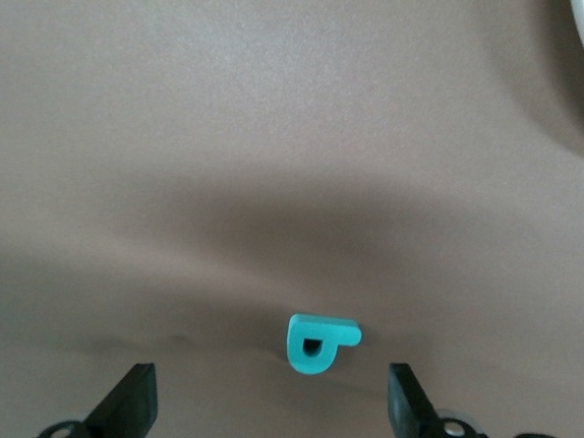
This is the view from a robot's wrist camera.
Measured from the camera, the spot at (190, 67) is 15.2 centimetres away.
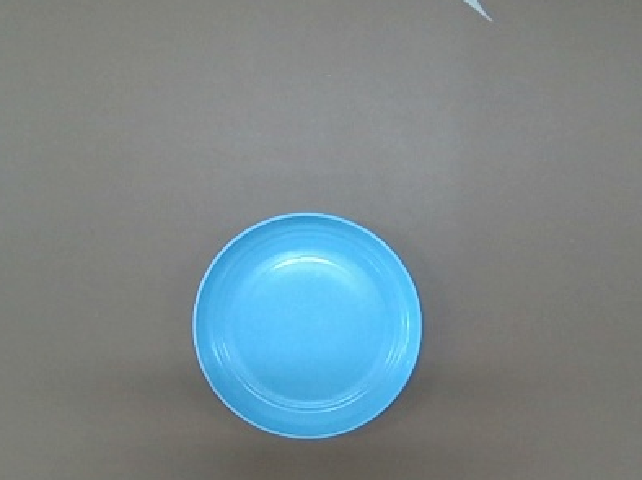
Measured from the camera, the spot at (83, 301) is 56.7 centimetres away.
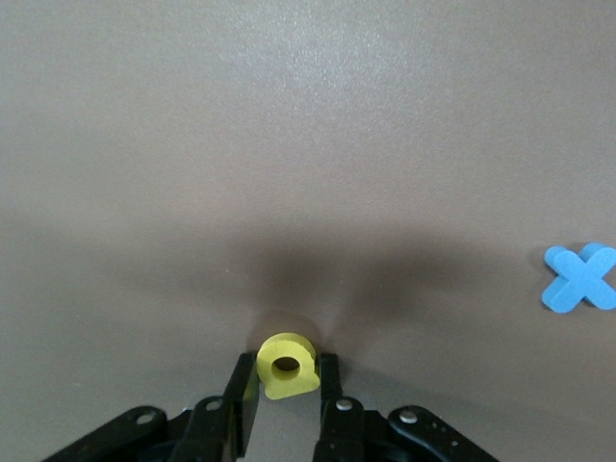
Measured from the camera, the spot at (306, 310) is 14.8 centimetres away.
